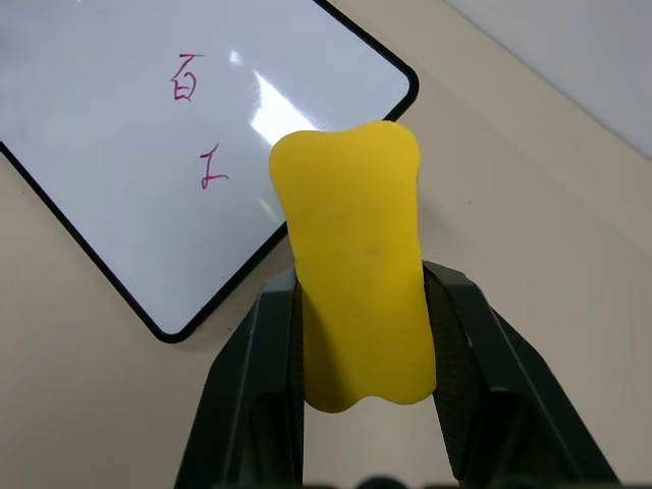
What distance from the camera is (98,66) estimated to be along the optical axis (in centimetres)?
24.1

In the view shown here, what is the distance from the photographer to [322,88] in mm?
218

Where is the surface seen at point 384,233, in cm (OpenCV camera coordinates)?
(1.4, -0.2, 8.9)

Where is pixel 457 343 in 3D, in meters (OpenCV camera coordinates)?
(0.024, 0.018, 0.071)

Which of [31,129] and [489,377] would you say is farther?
[31,129]

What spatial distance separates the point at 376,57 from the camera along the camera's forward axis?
21.5 centimetres

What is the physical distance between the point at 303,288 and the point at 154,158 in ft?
0.58

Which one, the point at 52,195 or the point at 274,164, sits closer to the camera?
the point at 274,164

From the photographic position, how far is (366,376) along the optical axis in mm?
86

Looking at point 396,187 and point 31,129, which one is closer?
point 396,187

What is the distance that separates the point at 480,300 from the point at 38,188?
10.41 inches

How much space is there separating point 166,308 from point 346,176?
166 mm

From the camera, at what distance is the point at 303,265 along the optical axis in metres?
0.09

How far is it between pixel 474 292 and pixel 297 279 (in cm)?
3.7

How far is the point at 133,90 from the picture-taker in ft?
0.77

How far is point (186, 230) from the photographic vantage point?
22.3 centimetres

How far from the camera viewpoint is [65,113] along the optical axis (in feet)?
0.79
